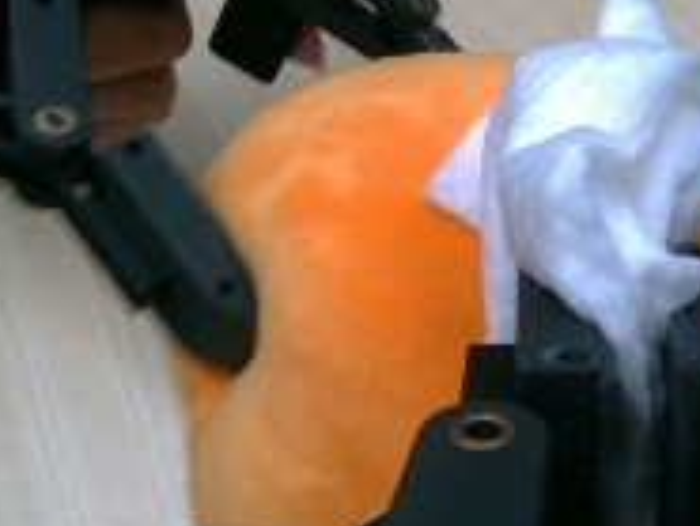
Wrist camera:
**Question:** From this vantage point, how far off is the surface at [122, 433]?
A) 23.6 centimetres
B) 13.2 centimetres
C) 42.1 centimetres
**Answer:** A

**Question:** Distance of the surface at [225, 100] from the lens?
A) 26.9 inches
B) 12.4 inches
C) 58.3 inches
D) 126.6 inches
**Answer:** B

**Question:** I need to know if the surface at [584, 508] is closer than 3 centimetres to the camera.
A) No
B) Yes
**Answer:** A

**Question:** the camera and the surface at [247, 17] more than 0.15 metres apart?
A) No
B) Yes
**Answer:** B

